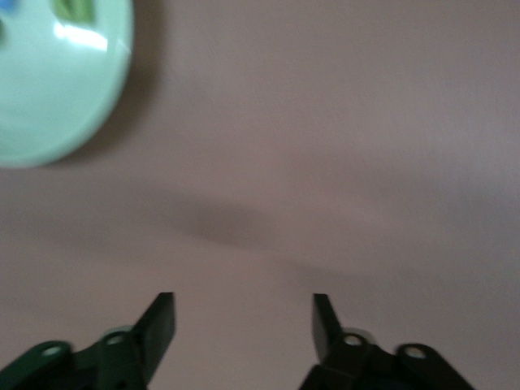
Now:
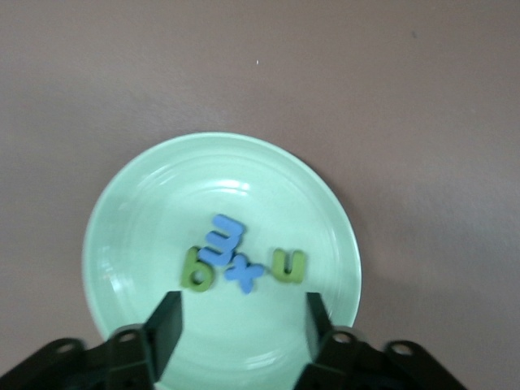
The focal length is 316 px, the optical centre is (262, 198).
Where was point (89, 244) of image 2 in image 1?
out of view
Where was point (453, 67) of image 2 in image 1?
out of view
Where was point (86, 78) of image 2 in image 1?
out of view
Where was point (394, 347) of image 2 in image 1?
on the gripper
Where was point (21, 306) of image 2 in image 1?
out of view
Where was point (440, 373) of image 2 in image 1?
on the gripper
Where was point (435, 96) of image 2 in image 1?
out of view
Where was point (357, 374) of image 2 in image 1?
on the gripper
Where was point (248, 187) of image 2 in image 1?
out of view
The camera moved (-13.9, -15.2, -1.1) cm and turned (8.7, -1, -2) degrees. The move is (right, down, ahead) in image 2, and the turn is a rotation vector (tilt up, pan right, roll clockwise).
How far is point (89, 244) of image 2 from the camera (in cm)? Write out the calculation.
In image 1: out of view, so can't triangulate
Depth ≈ 22.9 cm
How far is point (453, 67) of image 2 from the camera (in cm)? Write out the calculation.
In image 1: out of view, so can't triangulate
Depth ≈ 21.6 cm
